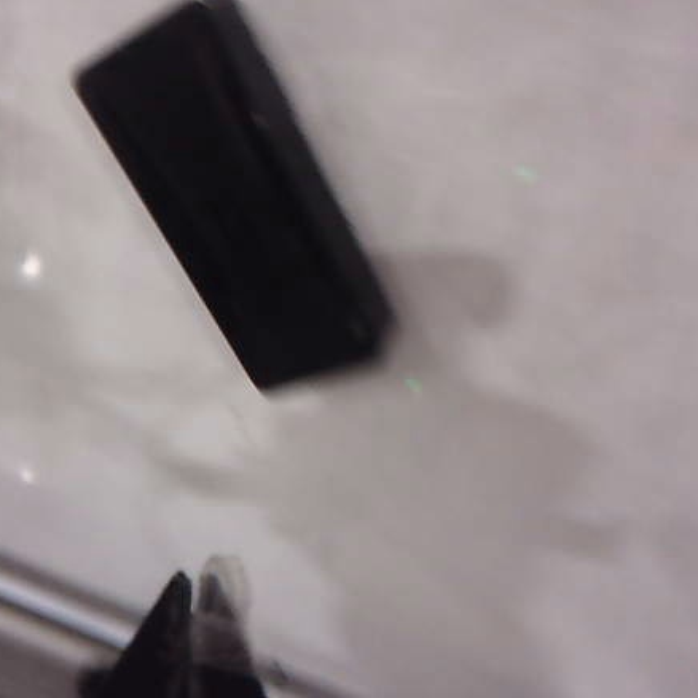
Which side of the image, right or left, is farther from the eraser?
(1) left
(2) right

(2) right

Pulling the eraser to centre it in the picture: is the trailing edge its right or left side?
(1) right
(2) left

(2) left

